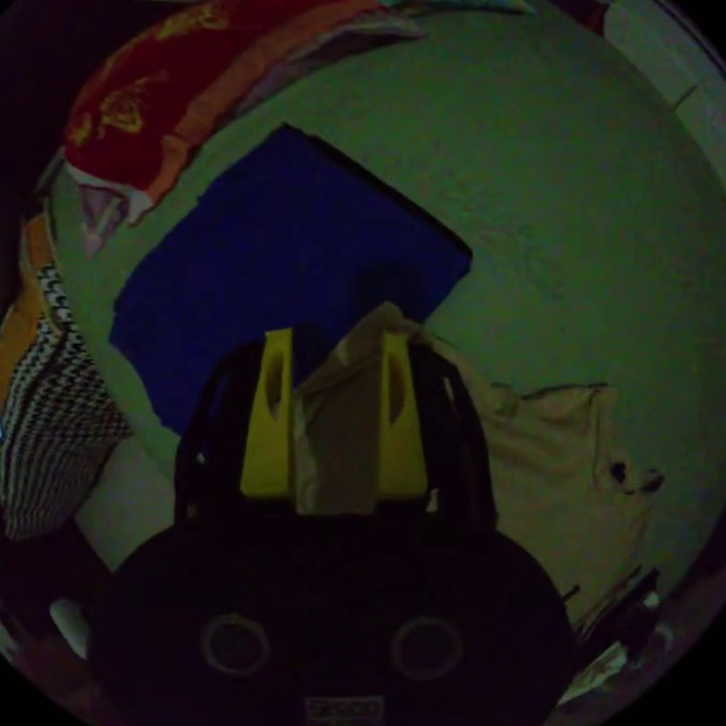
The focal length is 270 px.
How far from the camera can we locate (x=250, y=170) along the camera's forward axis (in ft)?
0.765

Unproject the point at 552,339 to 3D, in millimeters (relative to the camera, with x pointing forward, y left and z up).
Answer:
(259, -214, 23)

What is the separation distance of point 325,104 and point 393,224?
26.6cm

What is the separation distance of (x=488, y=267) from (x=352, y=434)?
22.4 centimetres

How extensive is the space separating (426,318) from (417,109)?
0.321m

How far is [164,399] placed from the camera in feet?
0.880

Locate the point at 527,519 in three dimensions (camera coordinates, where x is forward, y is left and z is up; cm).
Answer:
(25.4, -19.6, -18.6)

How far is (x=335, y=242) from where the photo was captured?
0.237 metres

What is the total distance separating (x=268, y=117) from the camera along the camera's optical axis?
273mm

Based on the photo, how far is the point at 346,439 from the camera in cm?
23.9

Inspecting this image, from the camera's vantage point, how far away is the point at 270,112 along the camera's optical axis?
274 millimetres

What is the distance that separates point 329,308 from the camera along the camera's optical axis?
0.240m

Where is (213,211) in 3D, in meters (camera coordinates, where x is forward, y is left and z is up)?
(0.236, 0.164, 0.167)

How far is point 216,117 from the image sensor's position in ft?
0.846

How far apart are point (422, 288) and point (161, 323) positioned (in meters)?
0.288

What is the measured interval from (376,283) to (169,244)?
0.801 ft

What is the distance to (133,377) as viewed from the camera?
1.014ft

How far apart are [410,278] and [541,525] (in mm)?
329
